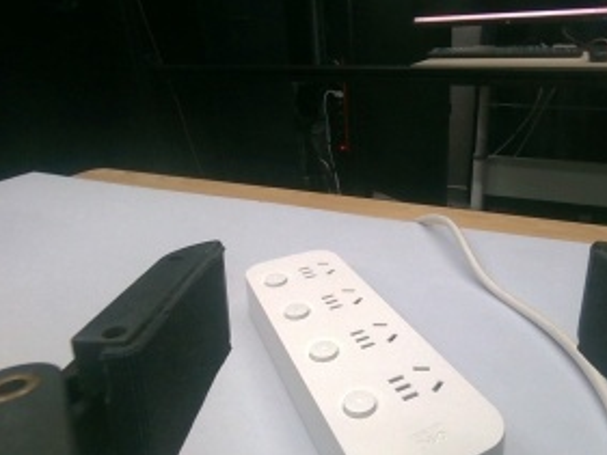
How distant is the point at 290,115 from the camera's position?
5.875ft

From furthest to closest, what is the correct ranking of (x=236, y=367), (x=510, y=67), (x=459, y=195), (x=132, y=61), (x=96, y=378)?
(x=459, y=195) → (x=132, y=61) → (x=510, y=67) → (x=236, y=367) → (x=96, y=378)

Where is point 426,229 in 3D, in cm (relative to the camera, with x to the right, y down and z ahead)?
(12.1, 0.2, 44.9)

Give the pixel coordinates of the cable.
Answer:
(536,320)

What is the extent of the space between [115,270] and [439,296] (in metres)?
0.27

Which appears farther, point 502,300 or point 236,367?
point 502,300

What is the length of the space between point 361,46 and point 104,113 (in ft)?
3.94

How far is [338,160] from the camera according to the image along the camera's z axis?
230.5 centimetres

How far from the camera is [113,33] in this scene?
1.46 meters

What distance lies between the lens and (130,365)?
64 mm

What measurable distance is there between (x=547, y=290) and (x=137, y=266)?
1.100 ft

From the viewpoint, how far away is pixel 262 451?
0.23 m

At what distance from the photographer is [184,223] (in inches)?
20.15

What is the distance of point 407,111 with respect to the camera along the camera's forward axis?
6.921ft

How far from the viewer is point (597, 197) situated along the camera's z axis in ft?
5.28

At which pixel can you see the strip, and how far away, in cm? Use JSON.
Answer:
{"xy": [370, 376], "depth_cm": 21.9}

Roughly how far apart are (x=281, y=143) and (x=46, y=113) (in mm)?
784

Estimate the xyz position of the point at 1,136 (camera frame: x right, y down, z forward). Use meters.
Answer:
(-0.725, -0.219, 1.213)

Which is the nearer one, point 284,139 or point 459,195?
point 284,139
